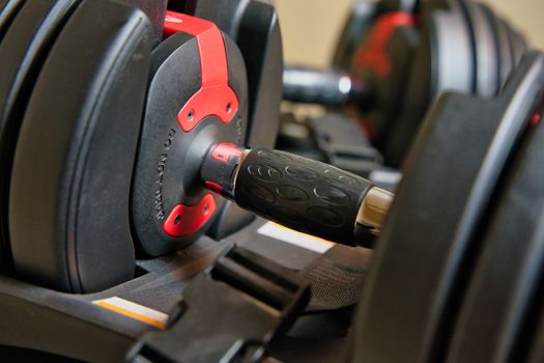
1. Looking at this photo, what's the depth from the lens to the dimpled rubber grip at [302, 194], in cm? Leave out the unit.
63.2
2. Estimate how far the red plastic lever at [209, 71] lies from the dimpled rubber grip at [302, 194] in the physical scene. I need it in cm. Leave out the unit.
11.1
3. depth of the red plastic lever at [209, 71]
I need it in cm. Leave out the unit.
65.8
